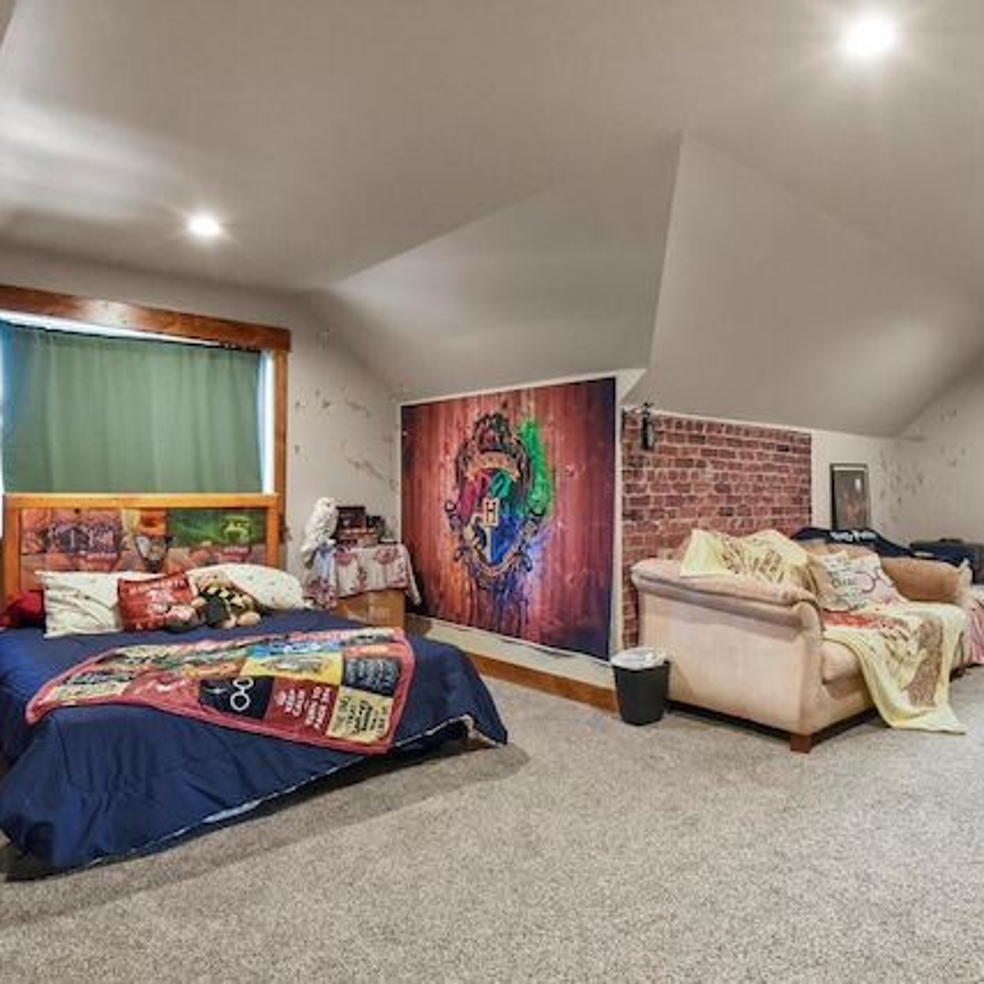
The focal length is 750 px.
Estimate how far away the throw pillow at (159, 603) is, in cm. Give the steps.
Endpoints: (117, 598), (193, 598)
Physical size ≈ 37.5 cm
Apparent size = 193 − 117 = 76 px
Depth = focal length × physical size ÷ apparent size = 750 × 37.5 ÷ 76 = 370.1 cm
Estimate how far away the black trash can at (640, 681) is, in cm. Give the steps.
Endpoints: (640, 646), (640, 726)
Physical size ≈ 40.1 cm
Apparent size = 726 − 646 = 80 px
Depth = focal length × physical size ÷ apparent size = 750 × 40.1 ÷ 80 = 375.9 cm
